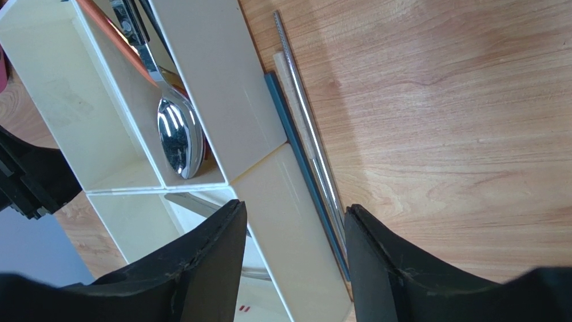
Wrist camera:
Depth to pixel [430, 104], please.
Roughly 8.4 inches from the viewpoint.
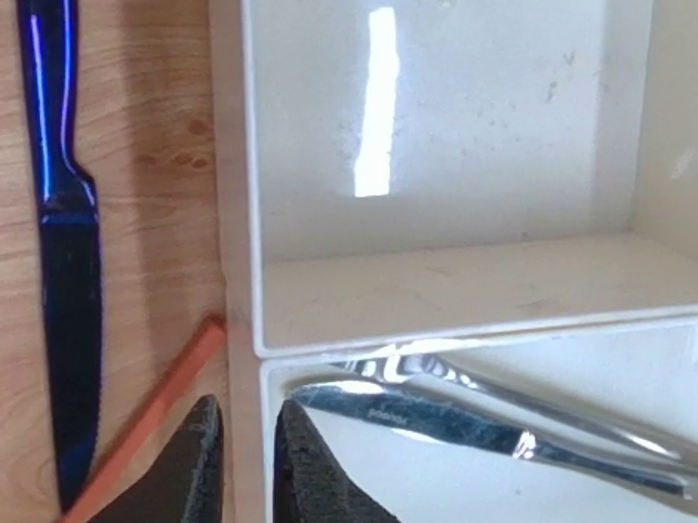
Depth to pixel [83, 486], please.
Roughly 12.8 inches from the viewpoint.
